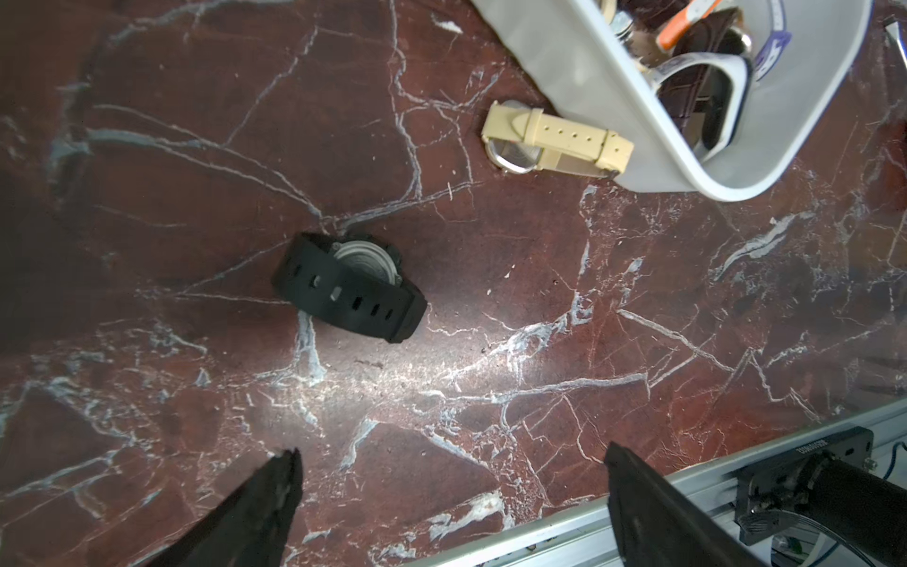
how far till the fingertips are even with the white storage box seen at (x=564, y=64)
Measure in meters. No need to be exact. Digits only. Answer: 0.12
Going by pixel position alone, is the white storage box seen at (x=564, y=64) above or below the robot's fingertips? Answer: above
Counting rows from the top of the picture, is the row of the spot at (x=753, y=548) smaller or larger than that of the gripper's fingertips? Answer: larger
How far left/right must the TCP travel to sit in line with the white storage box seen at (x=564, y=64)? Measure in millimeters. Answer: 53 to the right
